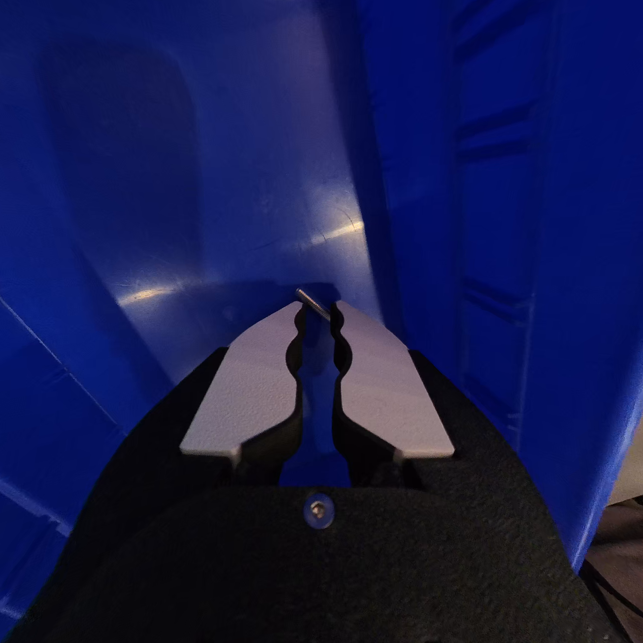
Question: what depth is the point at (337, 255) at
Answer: Approx. 13.9 centimetres.

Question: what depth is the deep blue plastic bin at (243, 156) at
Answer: Approx. 11.5 centimetres.

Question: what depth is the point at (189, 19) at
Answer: Approx. 9.5 centimetres.

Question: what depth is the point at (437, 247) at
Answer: Approx. 10.9 centimetres.

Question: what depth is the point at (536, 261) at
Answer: Approx. 7.2 centimetres.

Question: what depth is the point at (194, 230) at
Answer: Approx. 12.4 centimetres.

